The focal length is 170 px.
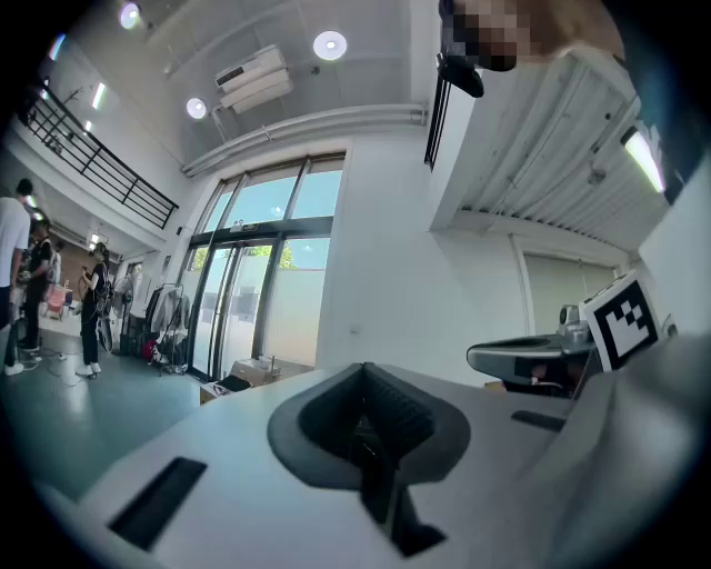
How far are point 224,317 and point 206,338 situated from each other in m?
0.57

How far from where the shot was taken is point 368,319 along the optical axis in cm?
160.6

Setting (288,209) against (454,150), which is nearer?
(454,150)

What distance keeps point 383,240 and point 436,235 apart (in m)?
0.61

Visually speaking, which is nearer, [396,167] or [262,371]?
[262,371]

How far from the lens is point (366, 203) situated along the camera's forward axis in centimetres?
200.4

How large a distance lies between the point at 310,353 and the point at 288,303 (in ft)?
2.33

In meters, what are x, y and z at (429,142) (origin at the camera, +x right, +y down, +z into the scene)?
(0.994, -1.963, 1.842)

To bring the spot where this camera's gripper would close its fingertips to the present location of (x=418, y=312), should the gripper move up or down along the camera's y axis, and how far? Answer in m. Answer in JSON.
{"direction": "down", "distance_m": 0.246}

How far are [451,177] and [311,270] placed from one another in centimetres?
188.1

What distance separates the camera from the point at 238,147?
2619 millimetres

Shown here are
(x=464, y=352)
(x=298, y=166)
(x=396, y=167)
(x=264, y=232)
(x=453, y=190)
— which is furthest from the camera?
(x=298, y=166)

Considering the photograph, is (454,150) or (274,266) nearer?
(454,150)

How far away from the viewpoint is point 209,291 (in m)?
2.34

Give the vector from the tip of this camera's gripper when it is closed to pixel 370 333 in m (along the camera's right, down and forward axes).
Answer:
(0.106, 0.445, 1.452)

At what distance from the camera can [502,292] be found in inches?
58.73

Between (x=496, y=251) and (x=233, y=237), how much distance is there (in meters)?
3.99

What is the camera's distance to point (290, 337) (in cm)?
194.0

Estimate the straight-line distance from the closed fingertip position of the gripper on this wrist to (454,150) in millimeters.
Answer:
1486

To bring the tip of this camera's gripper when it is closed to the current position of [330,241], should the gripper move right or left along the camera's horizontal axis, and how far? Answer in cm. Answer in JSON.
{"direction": "left", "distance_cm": 33.6}

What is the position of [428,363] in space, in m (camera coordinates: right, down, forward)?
(0.649, 0.764, 1.403)

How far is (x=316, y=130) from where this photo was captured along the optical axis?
2.58 m

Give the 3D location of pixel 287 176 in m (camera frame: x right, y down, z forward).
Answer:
(-1.435, -2.135, 2.882)

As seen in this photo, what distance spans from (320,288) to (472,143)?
80.95 inches

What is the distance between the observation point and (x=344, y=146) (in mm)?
2733

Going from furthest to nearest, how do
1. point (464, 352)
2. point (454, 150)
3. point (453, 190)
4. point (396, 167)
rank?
point (396, 167), point (464, 352), point (453, 190), point (454, 150)

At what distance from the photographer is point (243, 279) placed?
232.3cm
